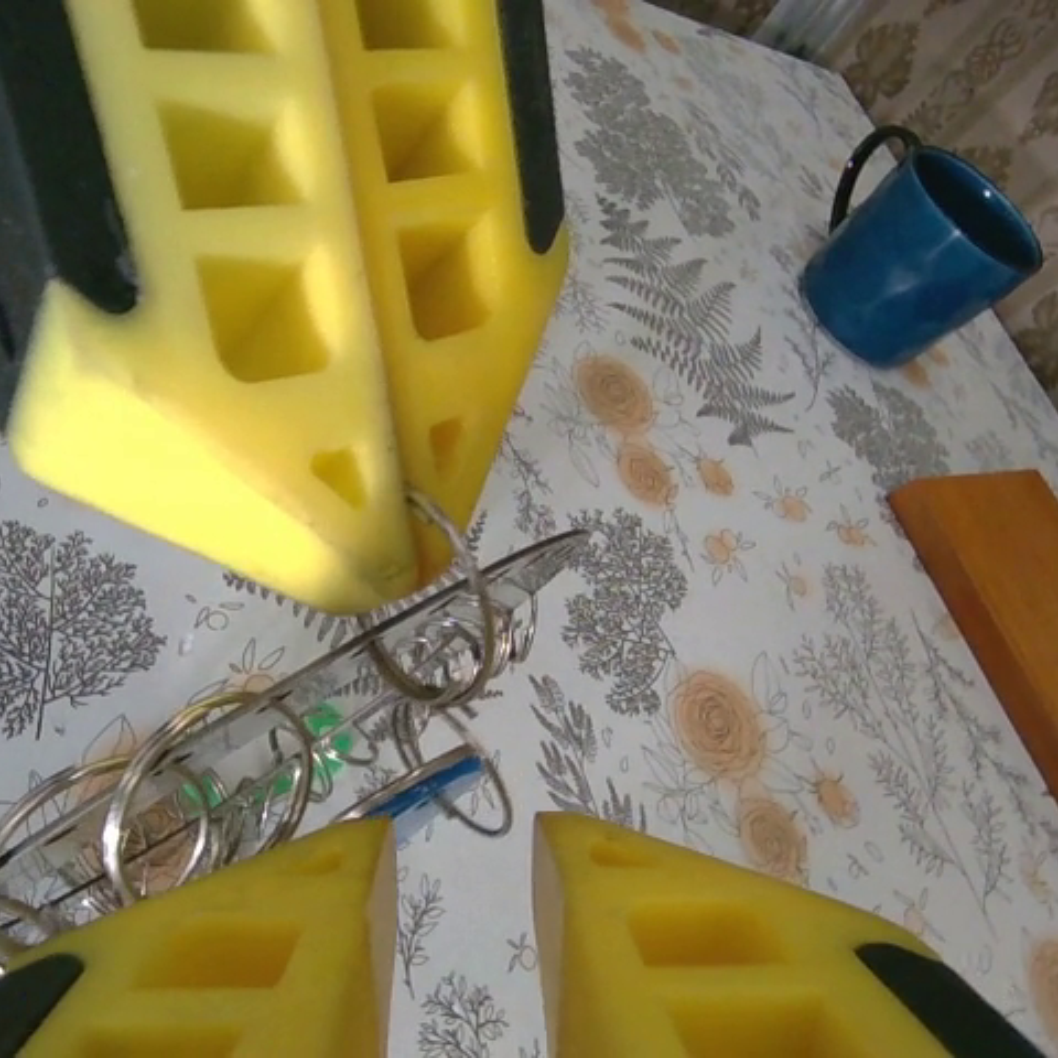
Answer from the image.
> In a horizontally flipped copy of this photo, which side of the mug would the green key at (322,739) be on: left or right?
right
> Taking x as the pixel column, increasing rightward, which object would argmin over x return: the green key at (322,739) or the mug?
the green key
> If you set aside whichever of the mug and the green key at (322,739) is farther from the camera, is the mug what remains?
no
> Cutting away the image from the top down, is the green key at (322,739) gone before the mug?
no
